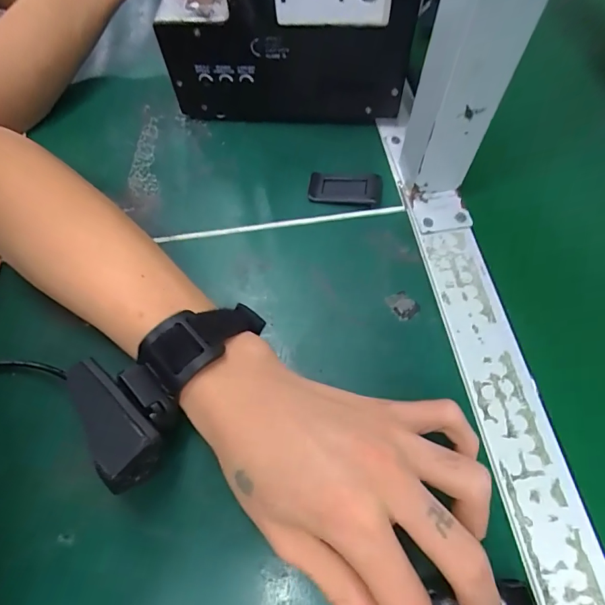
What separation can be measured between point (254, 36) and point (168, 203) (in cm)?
13.7

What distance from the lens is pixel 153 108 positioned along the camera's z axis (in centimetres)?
36.0

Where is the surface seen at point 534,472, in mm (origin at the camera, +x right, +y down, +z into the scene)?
(128, 94, 228)

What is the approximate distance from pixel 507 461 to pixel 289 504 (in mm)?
132

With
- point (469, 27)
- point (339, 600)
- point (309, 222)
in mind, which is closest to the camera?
point (339, 600)

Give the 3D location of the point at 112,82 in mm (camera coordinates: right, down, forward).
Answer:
(-175, -203, 379)

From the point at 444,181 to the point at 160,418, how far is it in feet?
0.815

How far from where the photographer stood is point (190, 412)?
20.9 centimetres

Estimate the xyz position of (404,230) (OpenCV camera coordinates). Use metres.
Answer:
(0.074, -0.052, 0.300)

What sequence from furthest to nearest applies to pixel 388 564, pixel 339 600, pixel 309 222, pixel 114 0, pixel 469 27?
pixel 114 0 → pixel 309 222 → pixel 469 27 → pixel 339 600 → pixel 388 564

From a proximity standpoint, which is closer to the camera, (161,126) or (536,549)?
(536,549)

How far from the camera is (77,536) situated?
217 millimetres

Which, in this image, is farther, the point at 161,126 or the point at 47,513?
the point at 161,126

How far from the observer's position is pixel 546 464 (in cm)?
23.0

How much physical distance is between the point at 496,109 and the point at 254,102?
0.186 meters

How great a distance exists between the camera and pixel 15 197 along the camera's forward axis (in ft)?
0.772

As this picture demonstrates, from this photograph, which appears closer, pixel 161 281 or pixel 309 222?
pixel 161 281

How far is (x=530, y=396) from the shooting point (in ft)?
0.820

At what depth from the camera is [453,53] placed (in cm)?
22.5

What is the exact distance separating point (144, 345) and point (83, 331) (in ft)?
0.208

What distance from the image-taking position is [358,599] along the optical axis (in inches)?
7.07

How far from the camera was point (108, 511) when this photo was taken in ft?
0.730

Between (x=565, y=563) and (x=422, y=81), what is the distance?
0.954 feet
